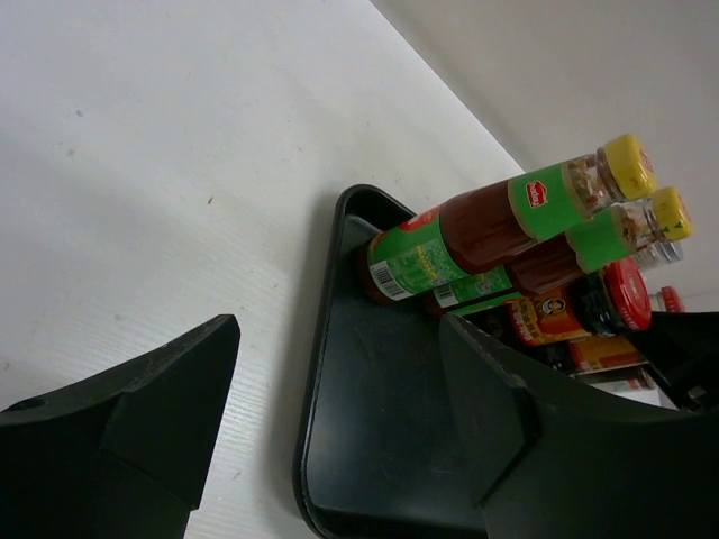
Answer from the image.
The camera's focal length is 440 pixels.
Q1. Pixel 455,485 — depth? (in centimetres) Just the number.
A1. 33.2

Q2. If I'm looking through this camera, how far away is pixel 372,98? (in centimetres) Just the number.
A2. 41.9

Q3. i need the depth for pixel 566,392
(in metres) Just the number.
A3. 0.079

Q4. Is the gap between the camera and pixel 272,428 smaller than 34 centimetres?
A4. Yes.

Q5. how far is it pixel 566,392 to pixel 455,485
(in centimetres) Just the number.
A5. 29.2

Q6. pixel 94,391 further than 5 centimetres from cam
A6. Yes.

